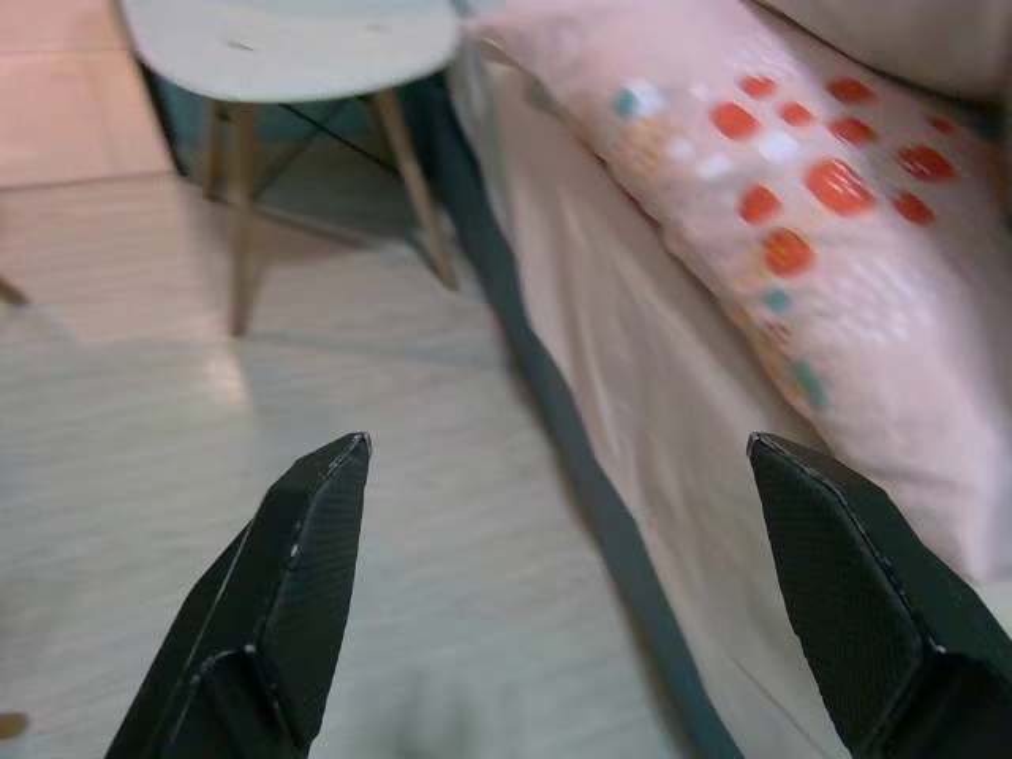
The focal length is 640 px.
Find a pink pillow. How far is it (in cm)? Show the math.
Position in the image: (791, 237)
Edge pixels: (725, 309), (947, 116)
Apparent size = √((947 - 725)² + (309 - 116)²) = 294 px
Actual size ≈ 18.5 cm
Depth = focal length × actual size / apparent size = 640 × 18.5 / 294 = 40.3 cm
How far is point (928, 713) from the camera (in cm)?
6.8
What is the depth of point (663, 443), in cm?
54.6
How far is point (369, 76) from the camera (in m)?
0.770
